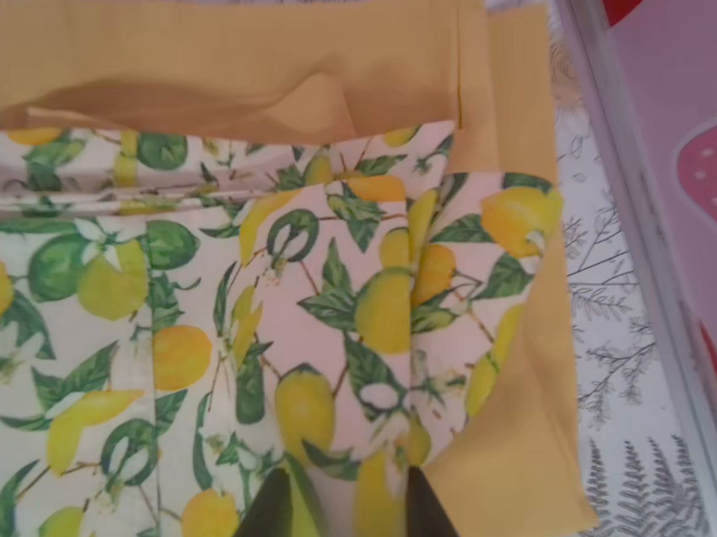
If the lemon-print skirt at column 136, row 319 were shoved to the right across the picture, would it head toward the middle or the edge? the middle
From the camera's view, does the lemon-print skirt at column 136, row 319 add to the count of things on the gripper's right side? no
